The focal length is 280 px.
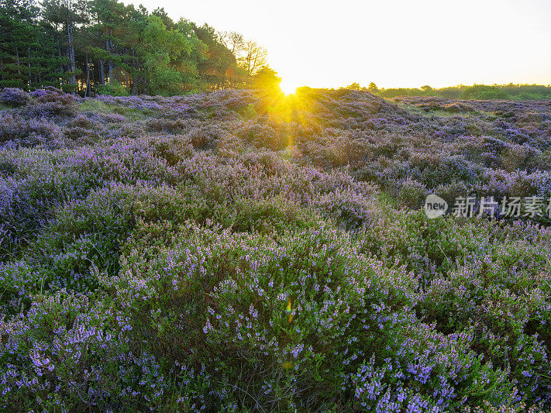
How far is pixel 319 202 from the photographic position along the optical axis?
4222 mm

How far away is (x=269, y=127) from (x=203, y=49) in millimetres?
42333

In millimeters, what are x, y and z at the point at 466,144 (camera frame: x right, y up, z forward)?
(6927, 2238, 9845)

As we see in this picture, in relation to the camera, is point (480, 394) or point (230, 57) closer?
point (480, 394)

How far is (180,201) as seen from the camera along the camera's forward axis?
143 inches

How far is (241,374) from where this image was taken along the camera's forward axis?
5.35 feet

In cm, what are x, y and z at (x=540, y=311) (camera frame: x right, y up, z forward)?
(211, -83, 214)

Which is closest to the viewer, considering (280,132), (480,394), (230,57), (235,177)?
(480,394)

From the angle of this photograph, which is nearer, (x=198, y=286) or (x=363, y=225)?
(x=198, y=286)

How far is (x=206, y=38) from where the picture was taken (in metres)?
51.2

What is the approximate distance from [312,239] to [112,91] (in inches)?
1532

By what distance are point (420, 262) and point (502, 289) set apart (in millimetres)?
807

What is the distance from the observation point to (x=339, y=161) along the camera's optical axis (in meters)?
8.04

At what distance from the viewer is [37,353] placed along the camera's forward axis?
60.8 inches

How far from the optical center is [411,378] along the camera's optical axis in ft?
5.73

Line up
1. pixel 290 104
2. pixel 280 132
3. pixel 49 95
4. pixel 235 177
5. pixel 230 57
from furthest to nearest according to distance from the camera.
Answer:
pixel 230 57 > pixel 290 104 > pixel 49 95 > pixel 280 132 > pixel 235 177

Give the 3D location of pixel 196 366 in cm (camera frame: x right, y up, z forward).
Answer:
(-48, -99, 175)

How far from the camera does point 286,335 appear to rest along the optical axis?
1.69 meters

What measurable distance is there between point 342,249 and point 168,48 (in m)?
45.6

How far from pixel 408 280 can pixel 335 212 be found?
5.35 feet

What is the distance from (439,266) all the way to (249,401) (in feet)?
8.10

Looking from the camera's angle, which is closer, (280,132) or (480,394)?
(480,394)

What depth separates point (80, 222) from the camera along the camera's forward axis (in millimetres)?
3122
